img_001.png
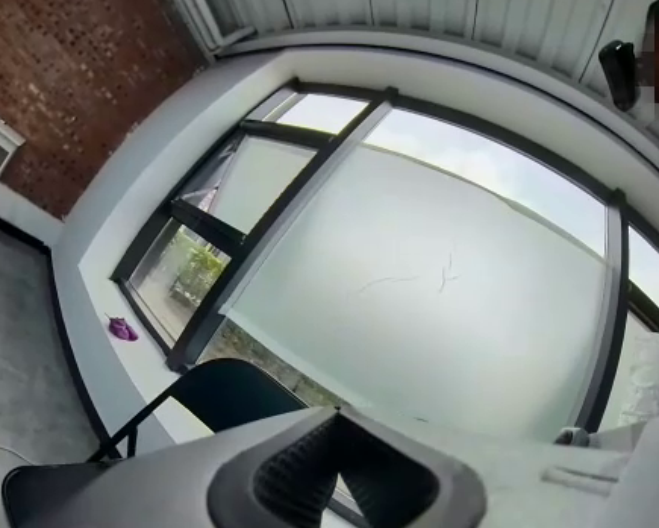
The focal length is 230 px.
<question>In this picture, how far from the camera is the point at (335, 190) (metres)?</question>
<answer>about 1.210 meters</answer>
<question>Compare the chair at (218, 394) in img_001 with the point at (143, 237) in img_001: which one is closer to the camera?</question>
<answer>the chair at (218, 394) in img_001</answer>
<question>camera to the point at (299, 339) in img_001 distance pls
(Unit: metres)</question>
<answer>about 0.925 meters</answer>
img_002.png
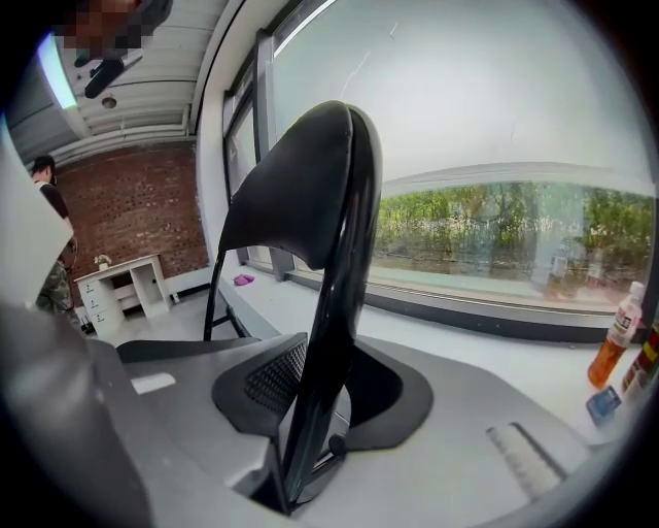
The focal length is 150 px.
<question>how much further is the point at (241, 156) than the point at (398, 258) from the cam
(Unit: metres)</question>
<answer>about 0.770 meters</answer>
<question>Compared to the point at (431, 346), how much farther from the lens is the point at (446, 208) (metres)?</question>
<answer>about 0.066 meters</answer>
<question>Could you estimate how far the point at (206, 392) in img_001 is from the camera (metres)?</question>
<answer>about 0.446 meters</answer>
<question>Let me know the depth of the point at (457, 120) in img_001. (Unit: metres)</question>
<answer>about 1.242 meters</answer>
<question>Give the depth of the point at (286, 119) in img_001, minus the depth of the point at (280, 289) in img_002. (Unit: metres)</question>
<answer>0.899 meters</answer>
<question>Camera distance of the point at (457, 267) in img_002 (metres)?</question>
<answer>about 0.387 meters</answer>
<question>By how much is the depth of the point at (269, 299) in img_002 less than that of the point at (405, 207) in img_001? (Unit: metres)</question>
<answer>0.370 meters</answer>
